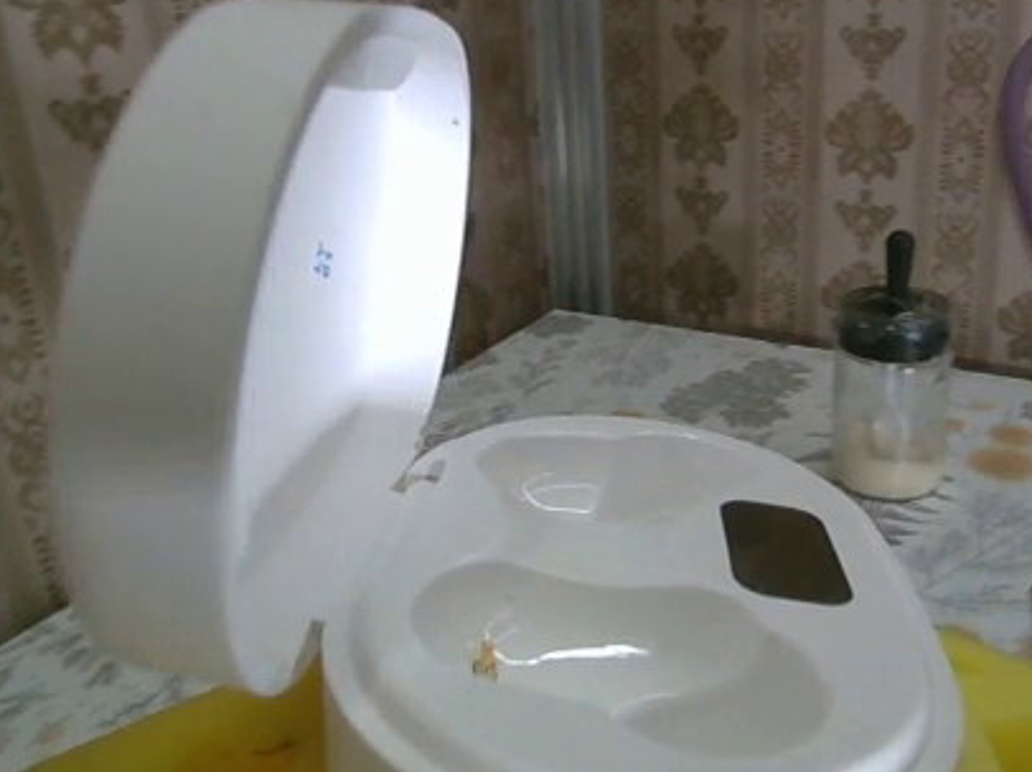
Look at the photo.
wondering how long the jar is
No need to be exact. 5 inches
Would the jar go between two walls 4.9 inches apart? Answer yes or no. Yes
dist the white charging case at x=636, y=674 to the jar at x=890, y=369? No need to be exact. 20 inches
